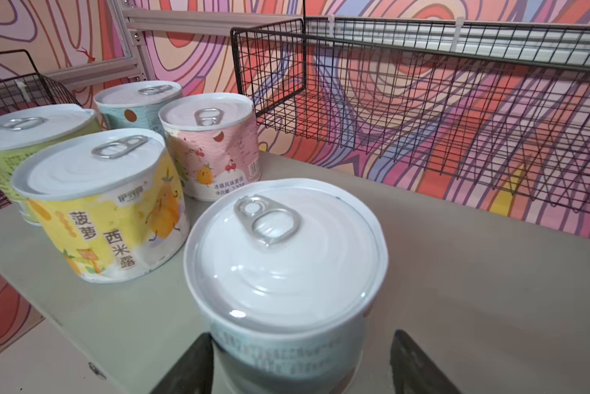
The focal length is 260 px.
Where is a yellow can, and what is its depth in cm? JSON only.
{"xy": [101, 189], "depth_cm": 13.0}
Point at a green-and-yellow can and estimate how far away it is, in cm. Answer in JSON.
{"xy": [8, 137], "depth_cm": 17.9}
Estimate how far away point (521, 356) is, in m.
0.124
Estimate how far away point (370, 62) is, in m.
0.383
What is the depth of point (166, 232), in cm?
17.1
